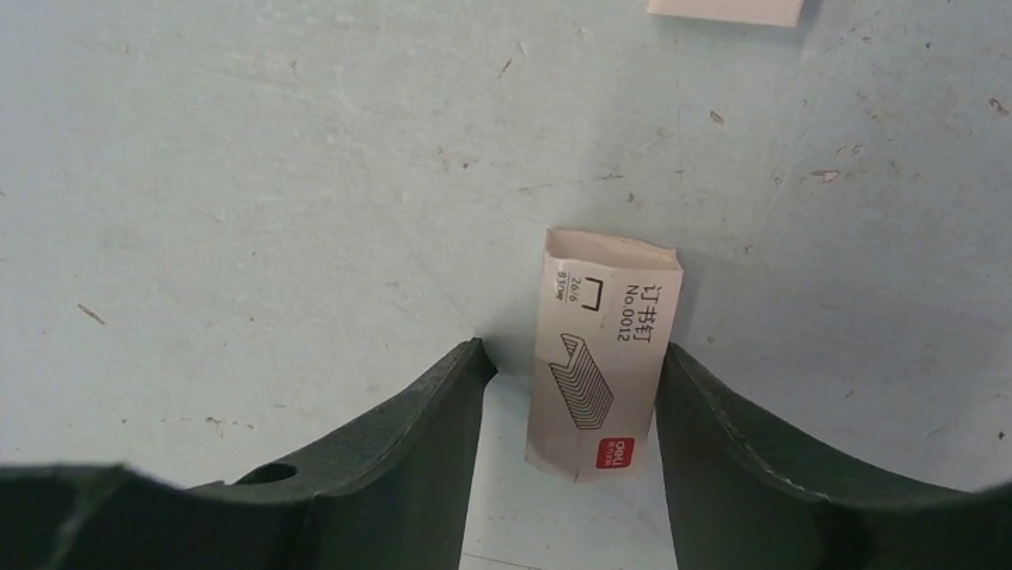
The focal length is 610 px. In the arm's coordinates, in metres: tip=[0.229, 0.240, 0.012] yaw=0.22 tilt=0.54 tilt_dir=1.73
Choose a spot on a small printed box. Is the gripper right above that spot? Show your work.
Small printed box: pixel (610, 276)
Where the gripper would land: (566, 353)
Offset right in the picture ≈ 0.008 m
Offset up in the picture ≈ 0.027 m
Picture right, in the arm's axes = (cos(yaw), sin(yaw)) = (cos(0.22), sin(0.22)) = (0.976, 0.218)
Picture up, in the arm's axes = (-sin(yaw), cos(yaw)) = (-0.218, 0.976)
Move = offset right × picture right + offset up × picture up = 0.008 × (0.976, 0.218) + 0.027 × (-0.218, 0.976) = (0.002, 0.028) m
Goal = tip + move = (0.229, 0.240) + (0.002, 0.028) = (0.231, 0.268) m
Length of the move = √(0.002² + 0.028²) = 0.028 m
Lined up (within 0.02 m)? 0.028 ≥ 0.02, so no
